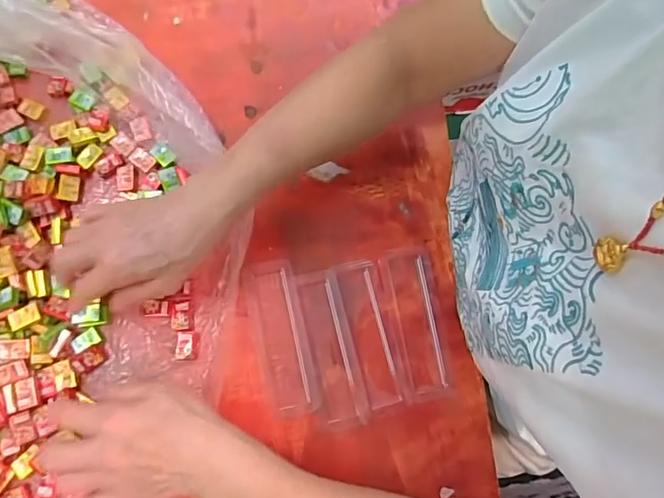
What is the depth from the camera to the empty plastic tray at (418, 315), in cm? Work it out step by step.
Edge pixels: (399, 249), (434, 397)
Actual size parallel to the image plane ≈ 14.1 cm
Apparent size = √((434 - 399)² + (397 - 249)²) = 152 px
Focal length ≈ 480 px
Depth = focal length · actual size / apparent size = 480 · 14.1 / 152 = 44.5 cm
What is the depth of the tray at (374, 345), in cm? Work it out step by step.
Edge pixels: (352, 262), (391, 408)
Actual size parallel to the image plane ≈ 13.9 cm
Apparent size = √((391 - 352)² + (408 - 262)²) = 151 px
Depth = focal length · actual size / apparent size = 480 · 13.9 / 151 = 44.2 cm
